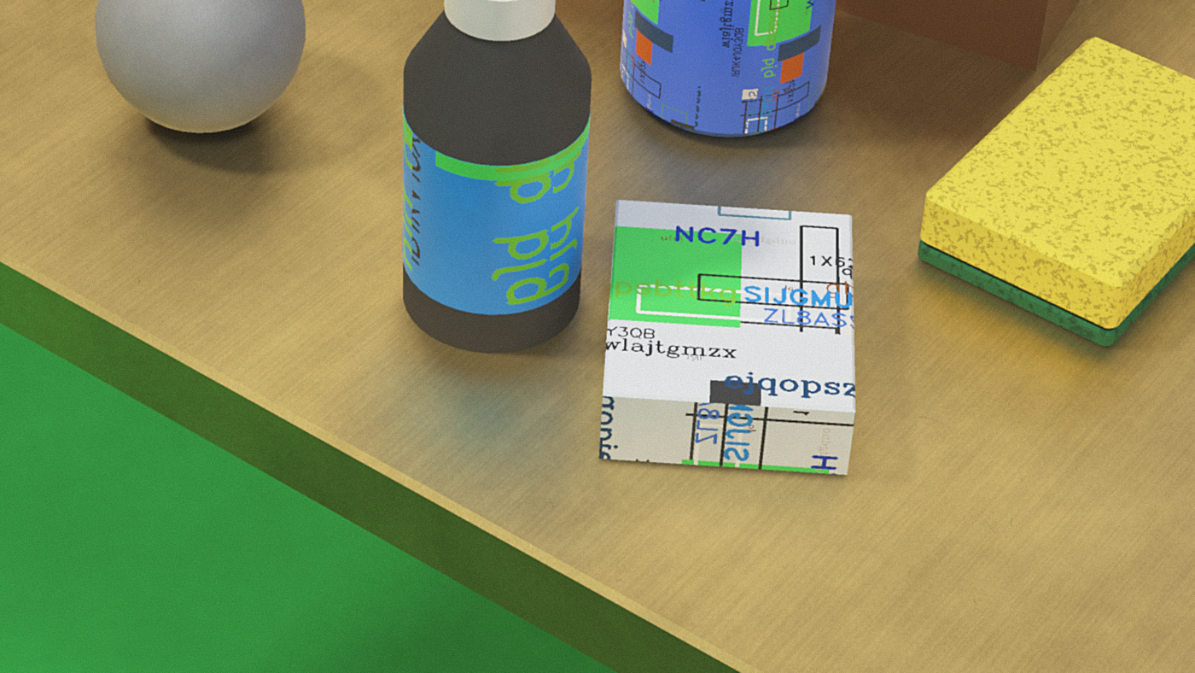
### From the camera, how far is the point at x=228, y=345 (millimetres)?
The distance between the lens and the point at x=228, y=345 is 885 mm.

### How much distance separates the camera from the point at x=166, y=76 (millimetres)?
The point at x=166, y=76 appears at a camera distance of 918 mm.

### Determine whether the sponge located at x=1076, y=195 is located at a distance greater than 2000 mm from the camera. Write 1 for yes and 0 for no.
0

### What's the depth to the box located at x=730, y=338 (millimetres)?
Judging by eye, the box located at x=730, y=338 is 859 mm from the camera.

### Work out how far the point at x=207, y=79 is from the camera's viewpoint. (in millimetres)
From the lens, the point at x=207, y=79 is about 918 mm away.

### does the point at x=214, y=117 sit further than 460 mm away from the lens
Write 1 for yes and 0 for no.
1

